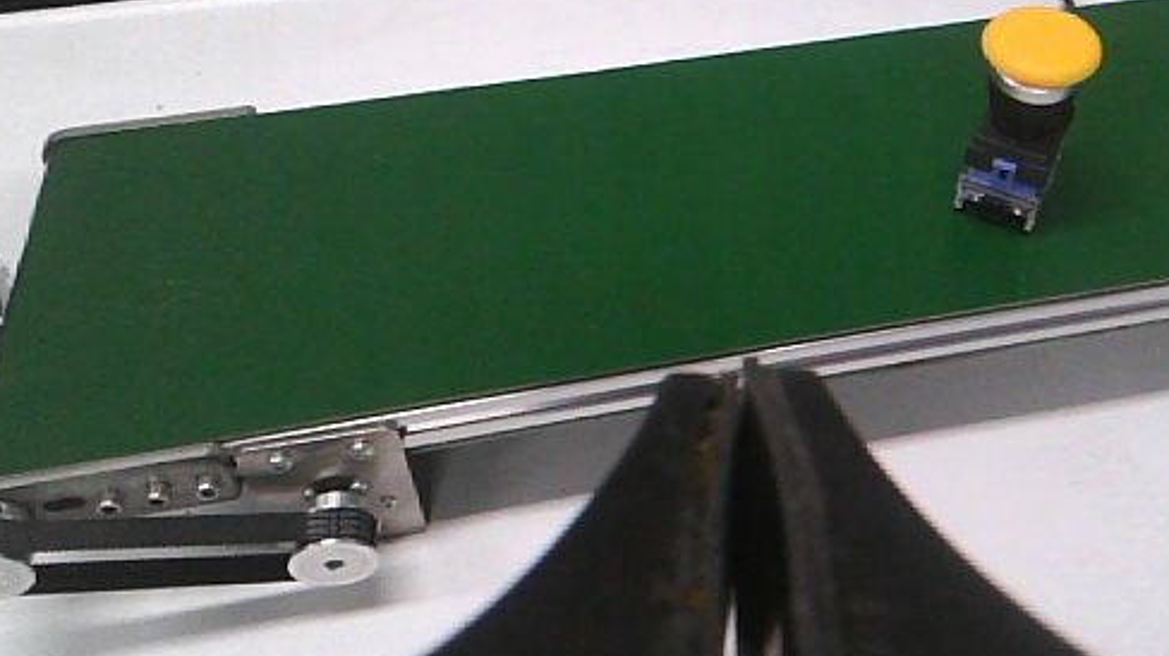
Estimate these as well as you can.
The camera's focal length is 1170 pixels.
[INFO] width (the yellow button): 37 millimeters
